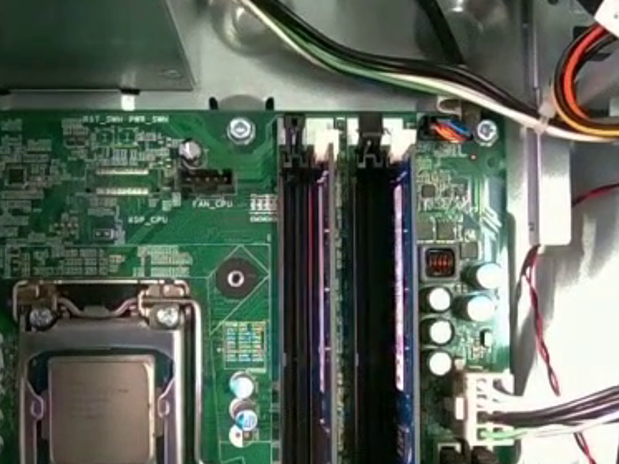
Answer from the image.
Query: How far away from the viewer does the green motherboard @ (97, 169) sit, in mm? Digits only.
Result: 194
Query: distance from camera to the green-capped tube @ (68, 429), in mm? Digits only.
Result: no green-capped tube in this image
